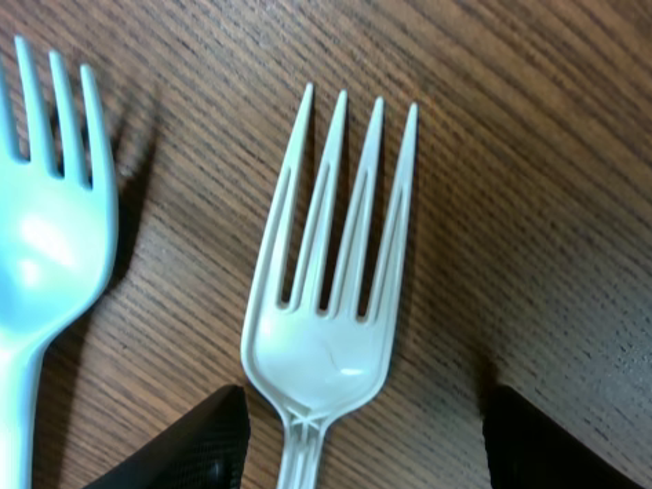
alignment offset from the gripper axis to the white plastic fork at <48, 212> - left by 2.3 inches; up by 1.7 inches
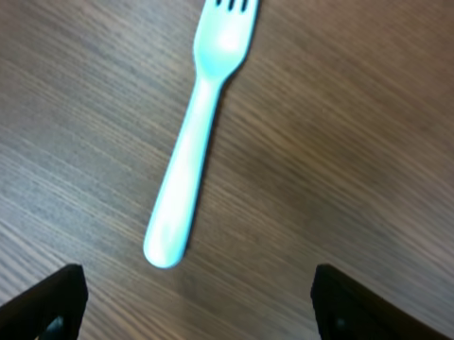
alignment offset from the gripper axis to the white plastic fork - right by 0.4 inches; up by 2.6 inches
